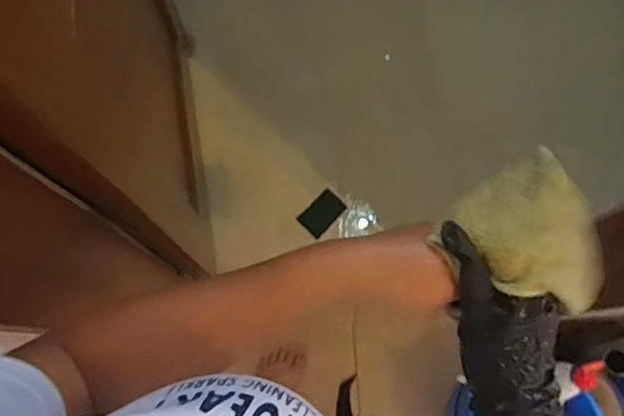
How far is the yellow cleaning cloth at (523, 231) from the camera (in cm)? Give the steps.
Edges: (488, 178), (588, 311)
Actual size ≈ 10.9 cm
Size in the image = √((588 - 488)² + (311 - 178)²) = 166 px
Focal length ≈ 560 px
Depth = focal length · actual size / size in the image = 560 · 10.9 / 166 = 36.8 cm
